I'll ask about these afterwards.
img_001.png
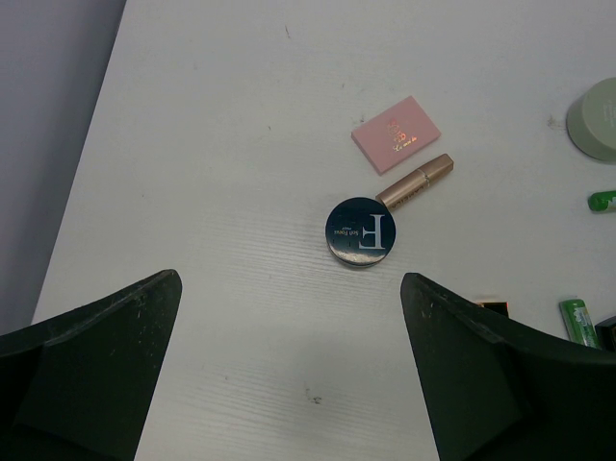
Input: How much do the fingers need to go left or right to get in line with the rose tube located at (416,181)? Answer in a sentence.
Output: Laterally, the rose tube located at (416,181) lies away from the gripper tips by 109 mm right.
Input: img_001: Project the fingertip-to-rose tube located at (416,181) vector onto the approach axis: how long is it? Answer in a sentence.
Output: The forward offset of the rose tube located at (416,181) from the gripper's fingertips along the gripper's pointing direction is 181 mm.
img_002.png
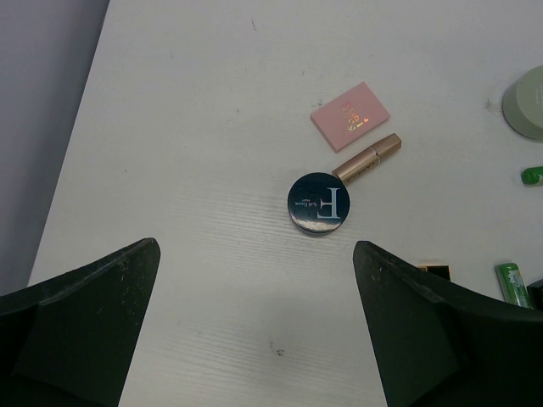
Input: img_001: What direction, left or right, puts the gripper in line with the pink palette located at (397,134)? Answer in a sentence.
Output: With the gripper as reference, the pink palette located at (397,134) sits to the right.
